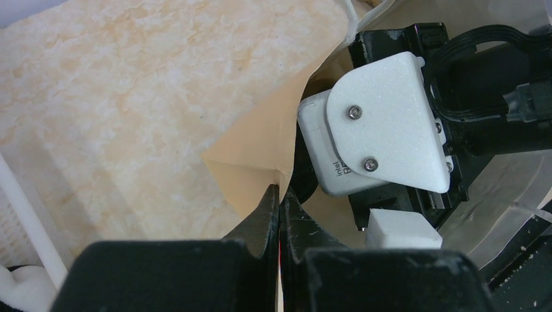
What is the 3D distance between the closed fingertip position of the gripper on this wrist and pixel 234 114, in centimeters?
29.9

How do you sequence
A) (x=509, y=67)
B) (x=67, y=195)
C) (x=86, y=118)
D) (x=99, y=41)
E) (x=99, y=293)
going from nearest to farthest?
(x=99, y=293)
(x=509, y=67)
(x=67, y=195)
(x=86, y=118)
(x=99, y=41)

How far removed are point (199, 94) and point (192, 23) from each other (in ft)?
0.442

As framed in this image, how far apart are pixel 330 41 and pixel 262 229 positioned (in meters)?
0.456

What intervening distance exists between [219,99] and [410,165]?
1.219 ft

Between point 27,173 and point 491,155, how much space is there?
20.42 inches

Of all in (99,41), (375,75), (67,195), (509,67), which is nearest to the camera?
(375,75)

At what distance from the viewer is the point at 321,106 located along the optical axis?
0.108 metres

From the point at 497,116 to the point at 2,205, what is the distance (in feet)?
1.723

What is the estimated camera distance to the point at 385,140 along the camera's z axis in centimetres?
10.2

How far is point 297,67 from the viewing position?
18.04 inches

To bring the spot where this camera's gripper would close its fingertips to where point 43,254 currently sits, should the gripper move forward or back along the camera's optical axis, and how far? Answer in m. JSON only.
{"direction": "forward", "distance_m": 0.111}

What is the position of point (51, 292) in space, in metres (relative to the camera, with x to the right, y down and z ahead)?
(-0.205, 0.122, 0.249)

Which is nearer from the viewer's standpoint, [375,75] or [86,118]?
[375,75]

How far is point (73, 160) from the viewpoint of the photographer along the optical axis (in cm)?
39.1

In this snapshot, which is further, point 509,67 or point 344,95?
point 509,67

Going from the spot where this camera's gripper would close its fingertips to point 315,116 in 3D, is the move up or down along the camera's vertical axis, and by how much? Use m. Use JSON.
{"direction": "up", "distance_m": 0.035}

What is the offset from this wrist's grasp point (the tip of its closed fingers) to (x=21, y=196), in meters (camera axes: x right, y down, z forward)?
(-0.256, 0.021, 0.125)

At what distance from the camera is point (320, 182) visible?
0.370ft

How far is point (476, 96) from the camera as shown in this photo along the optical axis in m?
0.134

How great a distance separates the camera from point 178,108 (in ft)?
1.393

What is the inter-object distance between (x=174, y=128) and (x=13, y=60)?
276 mm

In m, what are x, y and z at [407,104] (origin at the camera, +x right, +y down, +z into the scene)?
(0.045, -0.018, 0.098)

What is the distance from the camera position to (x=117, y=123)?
411 mm

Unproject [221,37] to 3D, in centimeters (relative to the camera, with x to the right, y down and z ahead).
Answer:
(-9.8, -19.7, 46.5)

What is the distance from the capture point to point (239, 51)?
460mm
